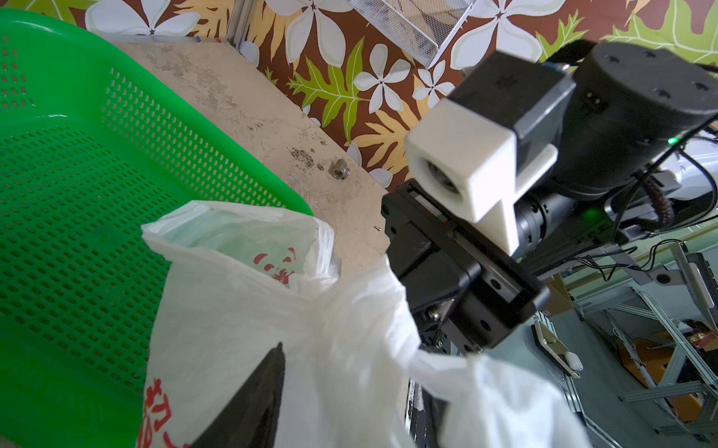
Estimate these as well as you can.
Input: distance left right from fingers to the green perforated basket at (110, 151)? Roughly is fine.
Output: 31 centimetres left
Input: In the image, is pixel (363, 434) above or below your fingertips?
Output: Below
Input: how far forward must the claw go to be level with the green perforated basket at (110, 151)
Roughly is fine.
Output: 26 centimetres
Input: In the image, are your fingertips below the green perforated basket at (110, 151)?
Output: Yes
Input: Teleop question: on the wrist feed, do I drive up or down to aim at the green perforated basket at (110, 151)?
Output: Up
